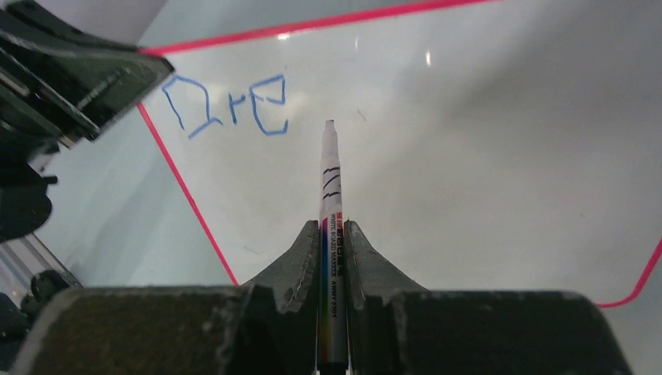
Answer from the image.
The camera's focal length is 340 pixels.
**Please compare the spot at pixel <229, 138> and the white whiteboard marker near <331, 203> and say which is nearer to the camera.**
The white whiteboard marker near <331, 203>

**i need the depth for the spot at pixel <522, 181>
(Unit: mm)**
Approx. 271 millimeters

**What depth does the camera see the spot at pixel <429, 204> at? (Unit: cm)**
Approx. 29.9 centimeters

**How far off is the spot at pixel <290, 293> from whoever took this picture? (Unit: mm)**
Approx. 71 millimeters

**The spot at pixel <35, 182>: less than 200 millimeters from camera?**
No

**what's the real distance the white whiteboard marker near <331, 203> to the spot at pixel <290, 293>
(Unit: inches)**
Approx. 3.1 inches

